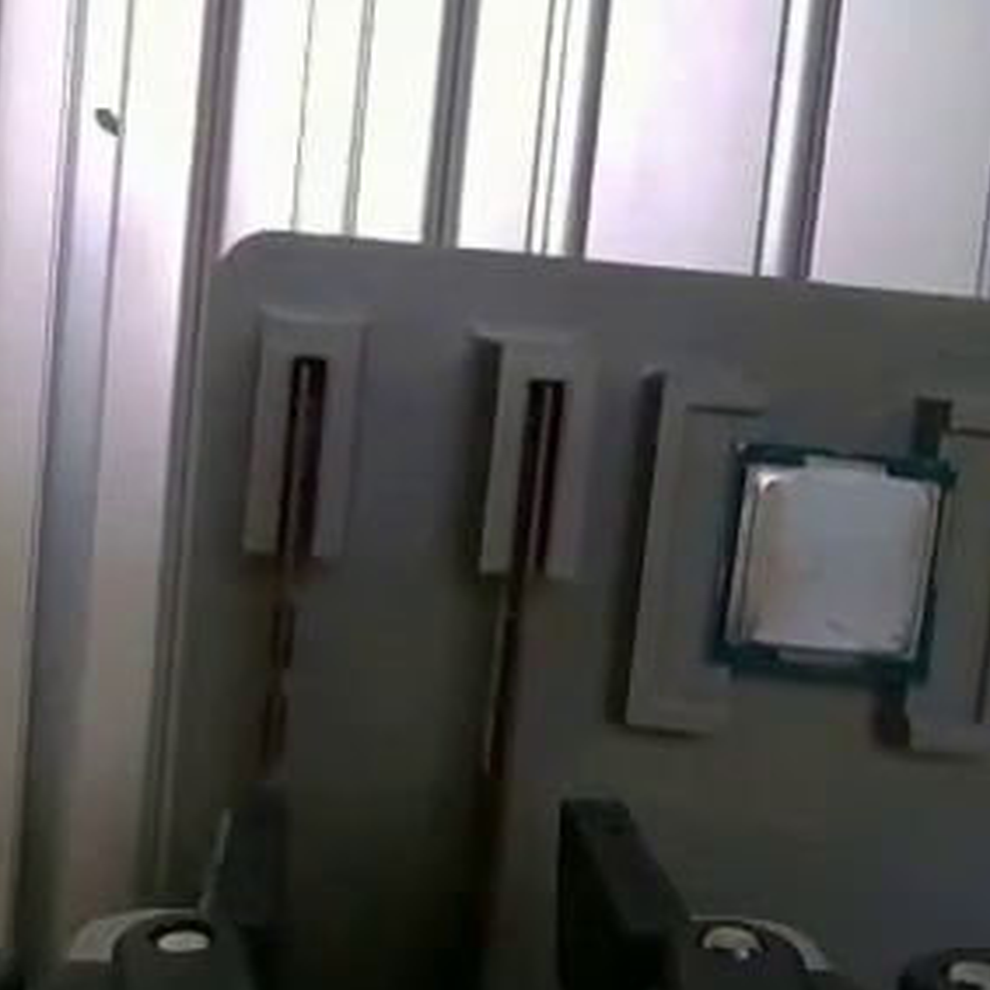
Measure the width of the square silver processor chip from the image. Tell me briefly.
Measured across, the square silver processor chip comes to 33 mm.
